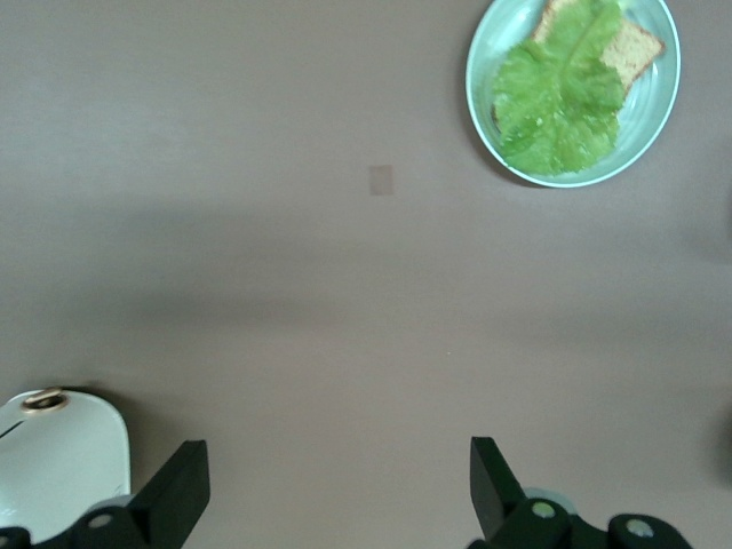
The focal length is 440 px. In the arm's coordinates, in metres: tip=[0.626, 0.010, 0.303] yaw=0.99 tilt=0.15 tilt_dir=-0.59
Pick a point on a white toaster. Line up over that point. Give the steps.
White toaster: at (58, 456)
Going straight down, the gripper lands at: (359, 269)
Error right in the picture ≈ -0.277 m
Error up in the picture ≈ -0.148 m
Picture right, in the arm's axes = (cos(yaw), sin(yaw)) = (cos(0.99), sin(0.99)) = (0.549, 0.836)
Picture up, in the arm's axes = (-sin(yaw), cos(yaw)) = (-0.836, 0.549)
Move = error right × picture right + error up × picture up = -0.277 × (0.549, 0.836) + (-0.148) × (-0.836, 0.549) = (-0.028, -0.313) m
Goal = tip + move = (0.626, 0.010) + (-0.028, -0.313) = (0.598, -0.303) m
Length of the move = √((-0.028)² + (-0.313)²) = 0.314 m
Already lined up (within 0.02 m)? 0.314 ≥ 0.02, so no
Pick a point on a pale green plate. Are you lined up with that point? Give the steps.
Pale green plate: at (659, 125)
Going straight down, the gripper lands at: (359, 269)
Error right in the picture ≈ 0.286 m
Error up in the picture ≈ 0.137 m
Picture right, in the arm's axes = (cos(yaw), sin(yaw)) = (cos(0.99), sin(0.99)) = (0.549, 0.836)
Picture up, in the arm's axes = (-sin(yaw), cos(yaw)) = (-0.836, 0.549)
Move = error right × picture right + error up × picture up = 0.286 × (0.549, 0.836) + 0.137 × (-0.836, 0.549) = (0.042, 0.314) m
Goal = tip + move = (0.626, 0.010) + (0.042, 0.314) = (0.668, 0.324) m
Length of the move = √(0.042² + 0.314²) = 0.317 m
Lined up (within 0.02 m)? 0.317 ≥ 0.02, so no
